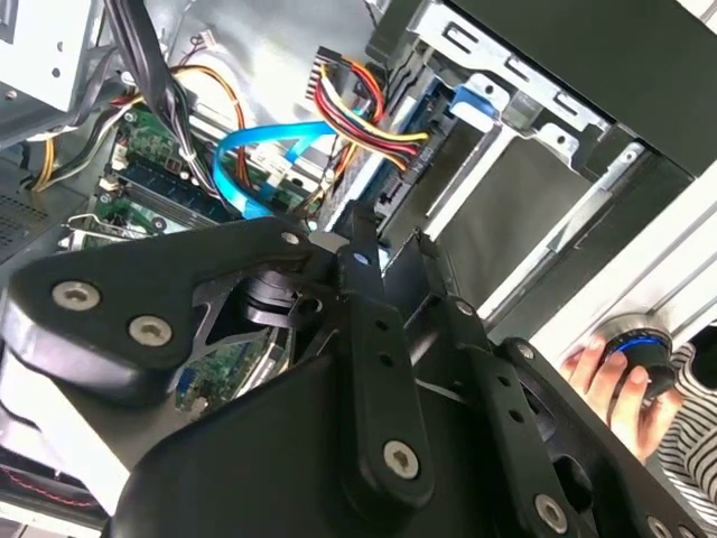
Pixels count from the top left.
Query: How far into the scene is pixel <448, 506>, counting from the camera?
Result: 6.7 cm.
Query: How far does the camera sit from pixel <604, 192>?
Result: 17.5 cm.
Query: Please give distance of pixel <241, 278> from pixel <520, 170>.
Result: 23.2 cm.
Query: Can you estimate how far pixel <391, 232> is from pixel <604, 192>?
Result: 8.8 cm.
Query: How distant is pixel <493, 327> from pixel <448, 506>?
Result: 14.7 cm.
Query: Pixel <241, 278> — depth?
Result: 9.4 cm.
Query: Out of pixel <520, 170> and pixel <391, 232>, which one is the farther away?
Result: Pixel <520, 170>.
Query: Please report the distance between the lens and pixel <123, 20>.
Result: 18.4 cm.
